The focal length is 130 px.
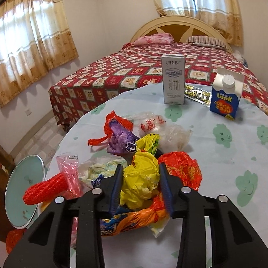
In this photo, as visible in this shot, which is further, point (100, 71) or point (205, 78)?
point (100, 71)

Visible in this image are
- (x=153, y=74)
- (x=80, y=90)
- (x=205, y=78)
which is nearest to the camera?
(x=205, y=78)

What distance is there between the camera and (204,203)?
0.061 m

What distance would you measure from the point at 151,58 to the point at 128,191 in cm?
96.3

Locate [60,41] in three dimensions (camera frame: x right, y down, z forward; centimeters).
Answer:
(-121.0, -150.4, 140.1)

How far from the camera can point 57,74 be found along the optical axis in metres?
1.662

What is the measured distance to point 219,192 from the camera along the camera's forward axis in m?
0.144

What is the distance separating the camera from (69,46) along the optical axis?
1.576 metres

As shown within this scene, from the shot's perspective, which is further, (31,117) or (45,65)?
(31,117)

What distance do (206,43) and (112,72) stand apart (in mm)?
1597

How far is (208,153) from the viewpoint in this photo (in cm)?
19.8

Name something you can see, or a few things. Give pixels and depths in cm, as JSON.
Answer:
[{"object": "tablecloth", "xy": [234, 164], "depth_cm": 16.6}, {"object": "crumpled yellow bag", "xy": [141, 179], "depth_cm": 10.7}, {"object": "gold foil strip", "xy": [198, 95], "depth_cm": 31.3}]

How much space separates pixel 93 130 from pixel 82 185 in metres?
0.169

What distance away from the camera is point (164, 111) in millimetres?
306

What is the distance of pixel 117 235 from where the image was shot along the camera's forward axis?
0.130 meters

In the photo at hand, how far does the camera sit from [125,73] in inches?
23.55

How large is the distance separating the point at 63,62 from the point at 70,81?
130.2 cm

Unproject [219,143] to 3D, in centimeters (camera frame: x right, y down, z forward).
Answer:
(16.5, 1.8, 20.5)
